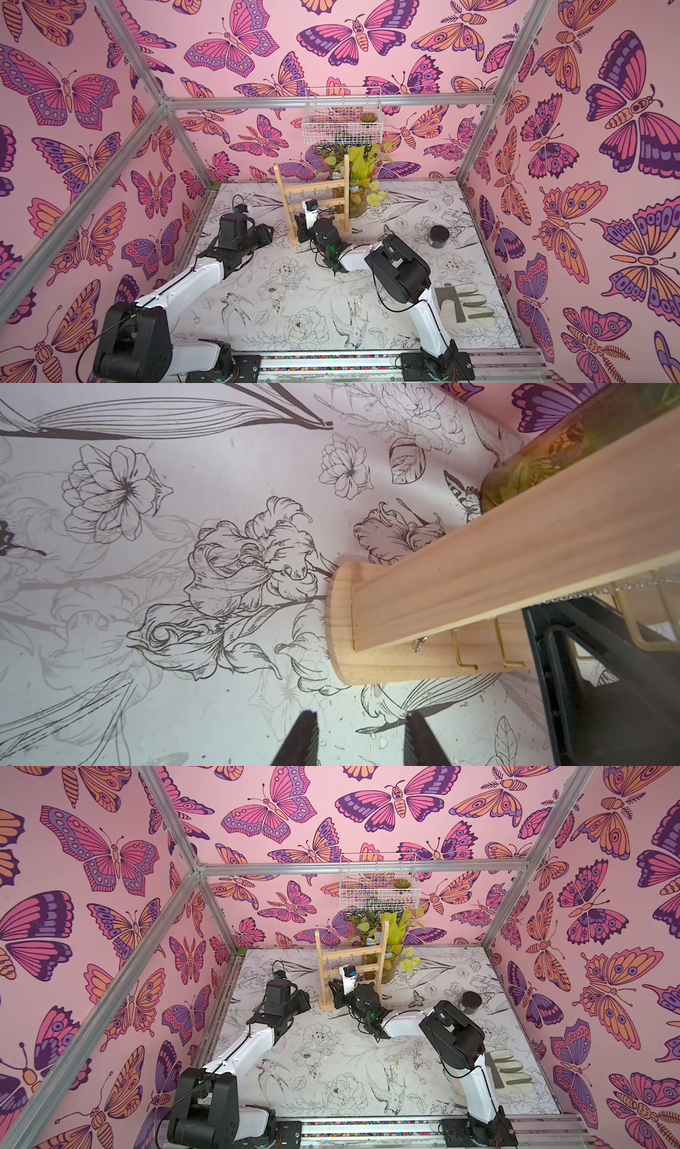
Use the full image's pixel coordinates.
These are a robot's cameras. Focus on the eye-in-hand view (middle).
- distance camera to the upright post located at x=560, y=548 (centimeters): 11.2
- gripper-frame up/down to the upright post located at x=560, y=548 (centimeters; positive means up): 3.9
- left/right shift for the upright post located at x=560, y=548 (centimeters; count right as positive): 7.0
